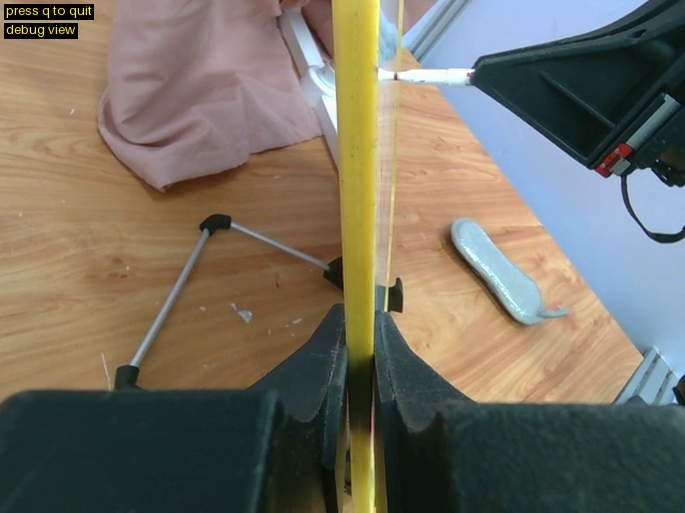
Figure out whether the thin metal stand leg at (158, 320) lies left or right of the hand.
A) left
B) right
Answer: A) left
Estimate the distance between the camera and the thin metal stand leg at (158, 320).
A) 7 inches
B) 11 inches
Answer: B) 11 inches
